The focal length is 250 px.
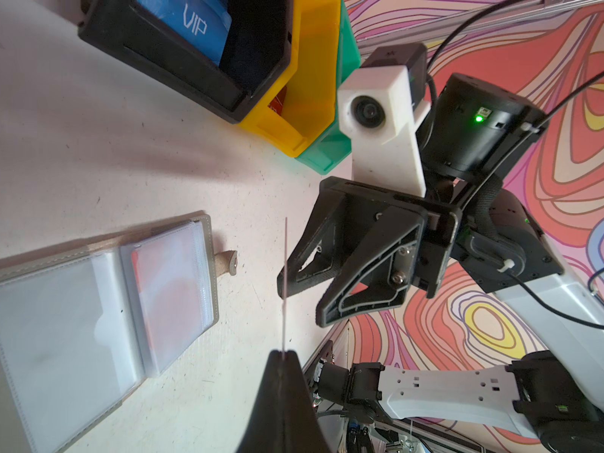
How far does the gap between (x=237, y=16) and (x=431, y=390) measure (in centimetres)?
50.6

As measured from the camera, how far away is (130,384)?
165 mm

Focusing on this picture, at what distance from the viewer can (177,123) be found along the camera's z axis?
19.4cm

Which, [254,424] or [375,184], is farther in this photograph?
[375,184]

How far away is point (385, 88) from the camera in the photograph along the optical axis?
0.127m

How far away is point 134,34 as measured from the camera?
0.123 m

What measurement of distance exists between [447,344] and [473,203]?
636mm

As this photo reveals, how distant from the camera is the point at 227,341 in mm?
272

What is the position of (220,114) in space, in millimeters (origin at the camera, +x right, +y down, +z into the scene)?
(-67, -86, 202)

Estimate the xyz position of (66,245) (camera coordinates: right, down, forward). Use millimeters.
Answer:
(-134, 10, 133)

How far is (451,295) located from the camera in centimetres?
70.9

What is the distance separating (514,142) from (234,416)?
1.204 feet

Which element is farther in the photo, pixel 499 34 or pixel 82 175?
pixel 499 34

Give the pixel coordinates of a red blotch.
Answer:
(603, 100)

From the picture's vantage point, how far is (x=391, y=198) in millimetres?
177

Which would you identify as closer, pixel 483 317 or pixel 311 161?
pixel 311 161

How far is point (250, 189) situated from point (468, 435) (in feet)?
2.860

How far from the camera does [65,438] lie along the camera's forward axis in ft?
0.436
